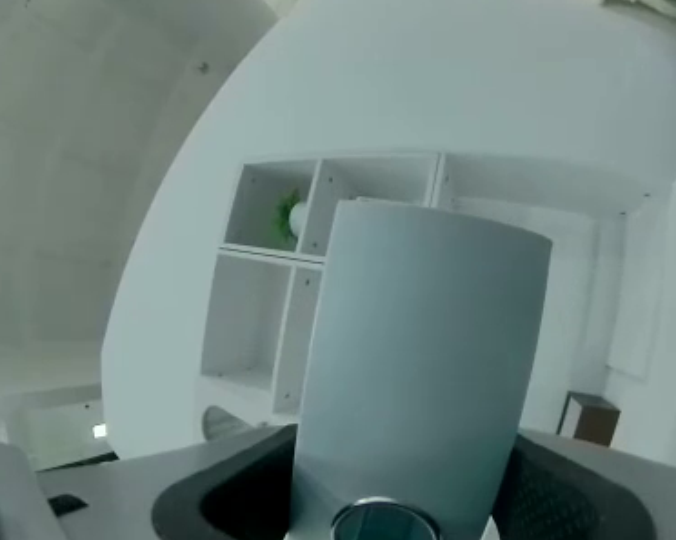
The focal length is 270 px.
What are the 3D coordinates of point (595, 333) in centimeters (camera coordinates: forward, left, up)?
(48.8, -63.4, -15.0)

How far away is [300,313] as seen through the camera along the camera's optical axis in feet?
2.393

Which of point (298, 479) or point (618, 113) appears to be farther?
point (618, 113)

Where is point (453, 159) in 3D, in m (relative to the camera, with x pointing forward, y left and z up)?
(0.589, -0.262, 0.267)

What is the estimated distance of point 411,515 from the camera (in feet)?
0.226

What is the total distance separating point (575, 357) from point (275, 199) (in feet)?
3.416

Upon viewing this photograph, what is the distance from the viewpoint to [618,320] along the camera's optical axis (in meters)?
0.440

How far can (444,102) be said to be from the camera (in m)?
0.732

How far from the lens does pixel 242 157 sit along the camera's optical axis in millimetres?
1216

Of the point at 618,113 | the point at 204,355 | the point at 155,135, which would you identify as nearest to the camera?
the point at 618,113

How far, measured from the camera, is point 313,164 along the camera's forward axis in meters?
0.756

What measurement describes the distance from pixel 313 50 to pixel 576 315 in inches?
60.64

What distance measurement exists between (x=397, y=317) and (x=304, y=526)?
9.2 centimetres

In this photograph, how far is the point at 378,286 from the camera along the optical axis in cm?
8.2

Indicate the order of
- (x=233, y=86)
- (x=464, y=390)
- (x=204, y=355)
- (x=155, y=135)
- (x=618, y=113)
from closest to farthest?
(x=464, y=390) → (x=618, y=113) → (x=204, y=355) → (x=233, y=86) → (x=155, y=135)

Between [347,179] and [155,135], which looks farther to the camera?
[155,135]

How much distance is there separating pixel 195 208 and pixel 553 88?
5.027 ft

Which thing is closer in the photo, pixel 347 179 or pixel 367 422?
pixel 367 422

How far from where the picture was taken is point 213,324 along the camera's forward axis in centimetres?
84.6

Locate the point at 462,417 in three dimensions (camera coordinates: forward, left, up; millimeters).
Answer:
(72, -37, -46)

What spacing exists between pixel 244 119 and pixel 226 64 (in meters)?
3.412

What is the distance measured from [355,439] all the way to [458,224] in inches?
2.99

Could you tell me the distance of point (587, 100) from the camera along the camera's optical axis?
49.6cm
